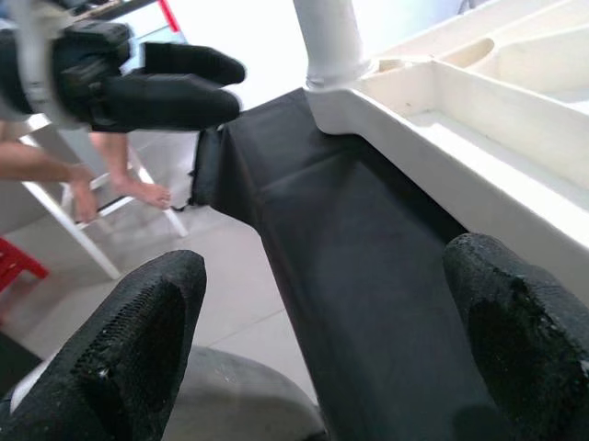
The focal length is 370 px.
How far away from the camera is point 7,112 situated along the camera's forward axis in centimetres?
21.6

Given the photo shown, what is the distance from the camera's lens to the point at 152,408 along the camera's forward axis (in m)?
0.070

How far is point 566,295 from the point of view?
0.066 metres

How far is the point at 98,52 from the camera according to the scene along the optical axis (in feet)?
0.682

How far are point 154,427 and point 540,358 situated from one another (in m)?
0.071

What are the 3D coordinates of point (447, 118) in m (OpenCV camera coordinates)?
(0.102, -0.067, 0.250)

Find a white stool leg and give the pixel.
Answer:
[75, 234]

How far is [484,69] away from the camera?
0.769 ft

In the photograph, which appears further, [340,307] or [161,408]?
[340,307]

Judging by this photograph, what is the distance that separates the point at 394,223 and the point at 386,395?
9.7 cm

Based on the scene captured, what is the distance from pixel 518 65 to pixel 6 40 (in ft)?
0.977

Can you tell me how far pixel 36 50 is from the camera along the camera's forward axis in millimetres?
197

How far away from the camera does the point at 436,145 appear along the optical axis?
168 millimetres

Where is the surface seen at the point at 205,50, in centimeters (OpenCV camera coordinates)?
(-6.6, -12.2, 27.1)

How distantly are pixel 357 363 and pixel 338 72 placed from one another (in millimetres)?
210

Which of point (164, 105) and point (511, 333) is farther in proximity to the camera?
point (164, 105)

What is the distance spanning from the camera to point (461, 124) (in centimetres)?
23.9

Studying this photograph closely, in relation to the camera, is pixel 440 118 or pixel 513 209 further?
pixel 440 118
